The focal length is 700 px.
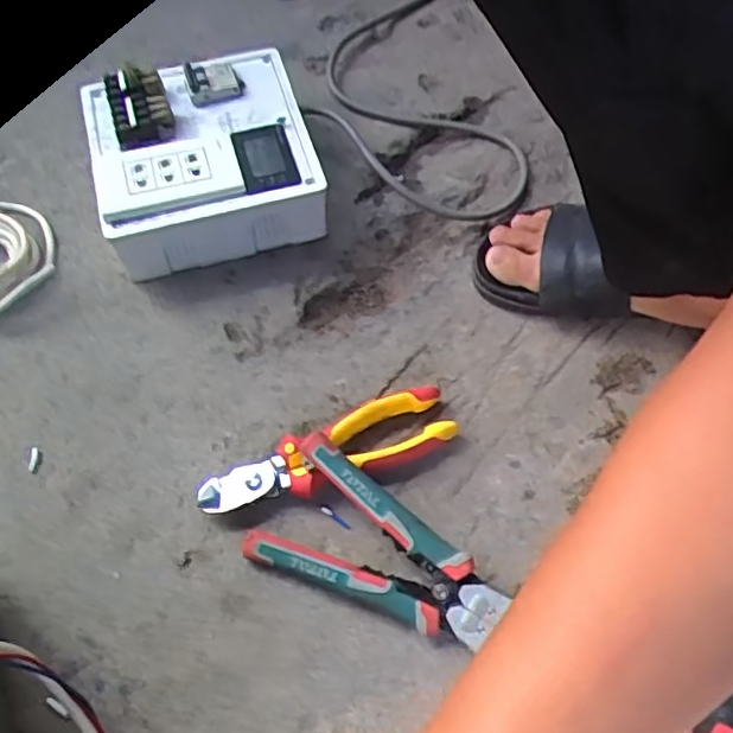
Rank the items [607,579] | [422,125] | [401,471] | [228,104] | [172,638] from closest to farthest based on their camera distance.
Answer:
[607,579] → [172,638] → [401,471] → [228,104] → [422,125]

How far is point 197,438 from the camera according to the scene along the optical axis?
0.576m

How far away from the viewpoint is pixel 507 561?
527mm

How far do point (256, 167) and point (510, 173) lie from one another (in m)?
0.258

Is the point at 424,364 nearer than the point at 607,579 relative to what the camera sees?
No

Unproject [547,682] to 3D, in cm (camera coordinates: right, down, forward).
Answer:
(6.2, 10.8, 23.9)

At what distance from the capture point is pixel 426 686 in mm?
487

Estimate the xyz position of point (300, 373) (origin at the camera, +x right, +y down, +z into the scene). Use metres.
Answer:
(-0.057, 0.006, 0.607)

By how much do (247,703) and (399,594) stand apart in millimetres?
126

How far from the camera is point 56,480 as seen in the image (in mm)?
559

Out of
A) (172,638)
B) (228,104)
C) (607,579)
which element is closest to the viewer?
(607,579)

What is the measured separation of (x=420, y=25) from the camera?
2.938 ft

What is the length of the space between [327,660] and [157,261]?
0.375 metres

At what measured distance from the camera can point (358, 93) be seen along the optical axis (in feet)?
2.619

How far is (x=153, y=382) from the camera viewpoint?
602 millimetres

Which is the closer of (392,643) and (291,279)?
(392,643)

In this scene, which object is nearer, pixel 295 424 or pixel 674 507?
pixel 674 507

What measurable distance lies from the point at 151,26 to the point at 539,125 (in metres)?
0.474

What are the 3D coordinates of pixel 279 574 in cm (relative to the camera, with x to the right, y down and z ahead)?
(-6.5, 15.4, 52.0)

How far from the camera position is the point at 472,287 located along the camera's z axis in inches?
25.53

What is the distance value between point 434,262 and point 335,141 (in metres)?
0.181

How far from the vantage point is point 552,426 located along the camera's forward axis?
581 millimetres

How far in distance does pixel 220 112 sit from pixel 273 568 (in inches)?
17.16
